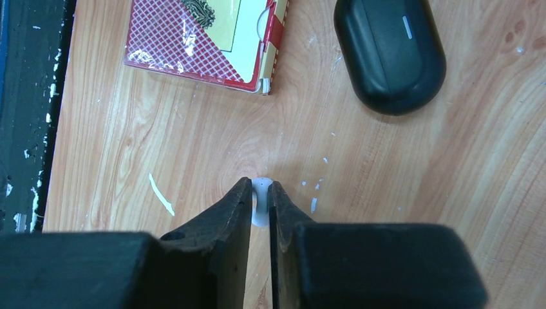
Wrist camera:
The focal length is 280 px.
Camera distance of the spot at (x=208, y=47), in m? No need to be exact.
0.15 meters
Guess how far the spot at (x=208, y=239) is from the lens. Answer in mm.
73 millimeters
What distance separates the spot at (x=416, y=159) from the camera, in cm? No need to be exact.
14 centimeters
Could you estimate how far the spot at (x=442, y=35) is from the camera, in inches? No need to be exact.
5 inches
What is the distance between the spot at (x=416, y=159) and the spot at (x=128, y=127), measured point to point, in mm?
185 millimeters
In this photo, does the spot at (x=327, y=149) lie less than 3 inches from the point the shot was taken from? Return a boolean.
False
